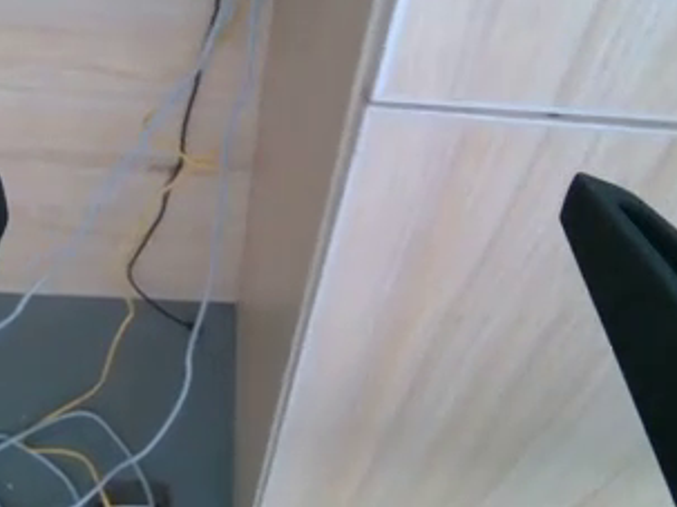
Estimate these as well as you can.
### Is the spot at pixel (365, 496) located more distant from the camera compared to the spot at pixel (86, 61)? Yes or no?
no

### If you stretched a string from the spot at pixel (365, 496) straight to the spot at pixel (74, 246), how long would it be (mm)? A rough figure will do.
691 mm

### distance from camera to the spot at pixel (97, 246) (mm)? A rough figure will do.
1159 mm

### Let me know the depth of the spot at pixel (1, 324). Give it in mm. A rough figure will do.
1186 mm

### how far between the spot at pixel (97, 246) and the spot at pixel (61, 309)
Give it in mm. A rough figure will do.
143 mm

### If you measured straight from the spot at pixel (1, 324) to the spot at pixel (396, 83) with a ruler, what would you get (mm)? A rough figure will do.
1047 mm

